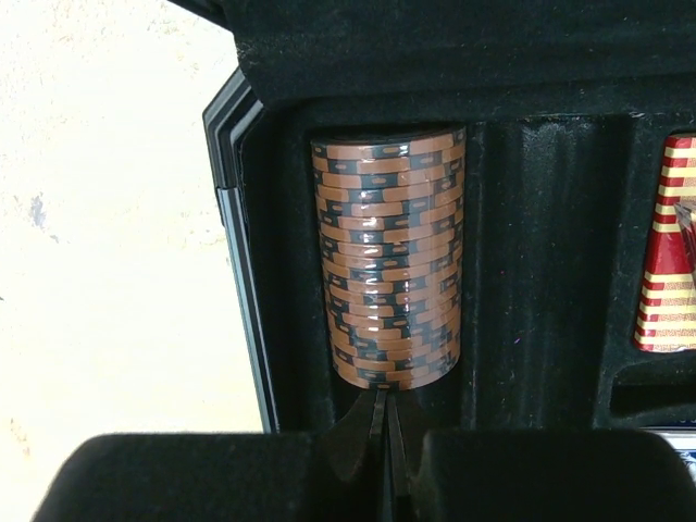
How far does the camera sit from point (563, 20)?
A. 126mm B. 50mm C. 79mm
C
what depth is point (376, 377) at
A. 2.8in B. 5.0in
B
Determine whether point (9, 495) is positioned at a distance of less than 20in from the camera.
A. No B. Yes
B
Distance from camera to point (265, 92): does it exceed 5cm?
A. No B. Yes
B
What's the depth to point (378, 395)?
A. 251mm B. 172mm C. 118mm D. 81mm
C
